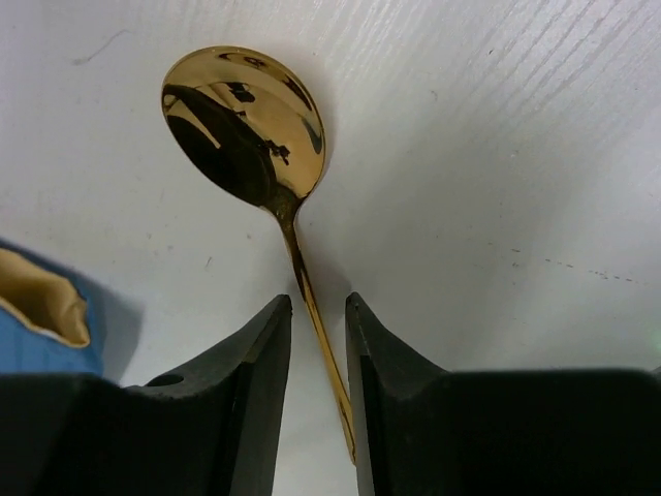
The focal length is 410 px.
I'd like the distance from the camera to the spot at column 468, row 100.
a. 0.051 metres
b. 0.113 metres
b
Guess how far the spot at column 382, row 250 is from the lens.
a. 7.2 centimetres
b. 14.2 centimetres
b
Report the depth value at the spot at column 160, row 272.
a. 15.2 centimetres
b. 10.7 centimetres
a
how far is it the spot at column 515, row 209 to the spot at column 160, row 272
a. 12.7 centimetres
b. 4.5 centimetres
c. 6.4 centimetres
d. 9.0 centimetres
a
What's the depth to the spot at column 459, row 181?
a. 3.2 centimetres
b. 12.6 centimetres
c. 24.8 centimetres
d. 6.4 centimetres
b
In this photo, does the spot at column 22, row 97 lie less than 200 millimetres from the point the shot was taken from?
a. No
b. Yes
b
